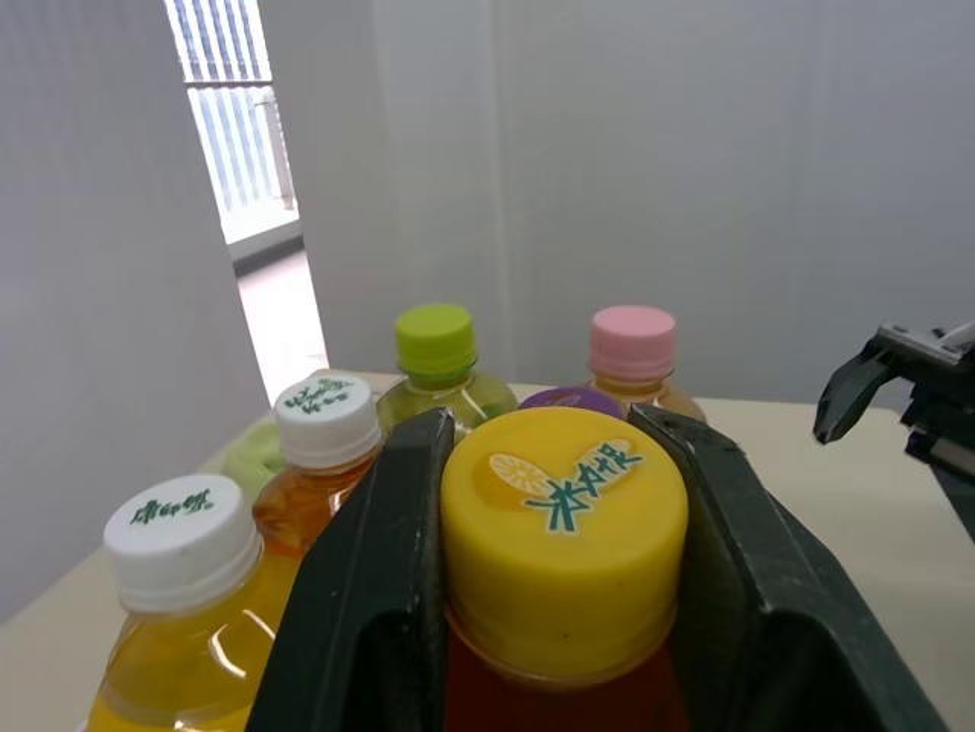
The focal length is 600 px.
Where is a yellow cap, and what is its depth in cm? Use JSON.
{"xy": [564, 504], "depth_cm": 7.0}
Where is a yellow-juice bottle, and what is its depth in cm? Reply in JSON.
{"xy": [201, 587], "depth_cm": 12.7}
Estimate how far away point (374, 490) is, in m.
0.069
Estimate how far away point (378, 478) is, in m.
0.071
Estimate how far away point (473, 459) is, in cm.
7.8
